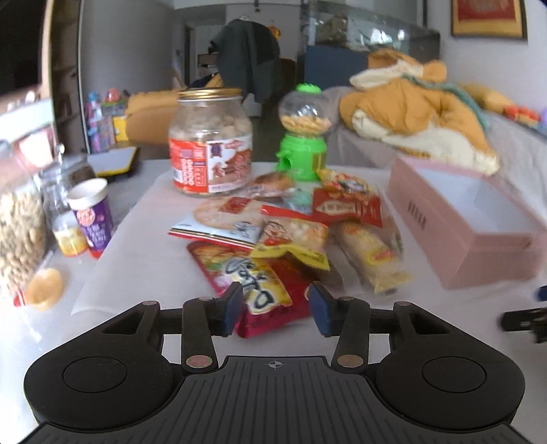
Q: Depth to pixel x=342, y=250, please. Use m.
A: 0.238 m
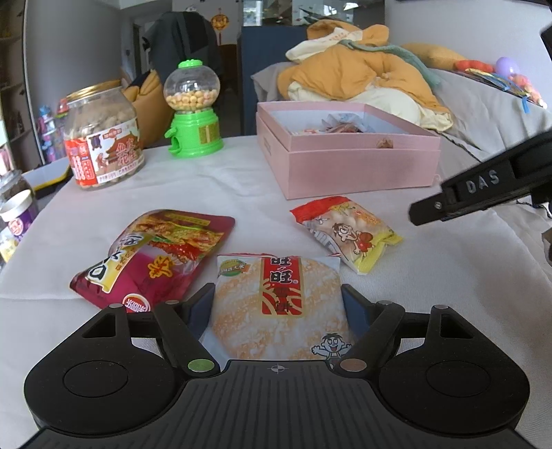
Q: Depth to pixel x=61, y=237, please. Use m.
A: 0.207 m
